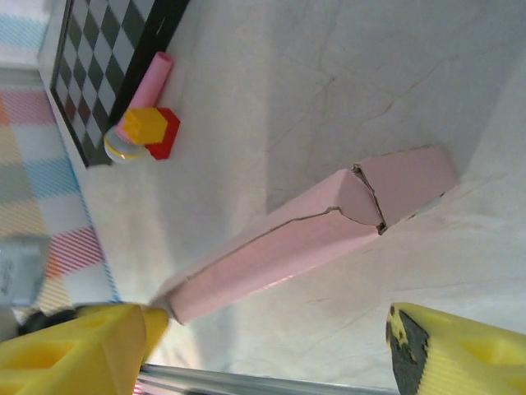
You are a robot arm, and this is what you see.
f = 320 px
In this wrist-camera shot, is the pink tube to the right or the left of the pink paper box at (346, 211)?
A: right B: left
B: left
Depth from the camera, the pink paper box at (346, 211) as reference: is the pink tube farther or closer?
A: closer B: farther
B: farther
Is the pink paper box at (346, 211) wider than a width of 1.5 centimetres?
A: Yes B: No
A: Yes
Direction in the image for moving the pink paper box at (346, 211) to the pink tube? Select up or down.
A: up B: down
A: up
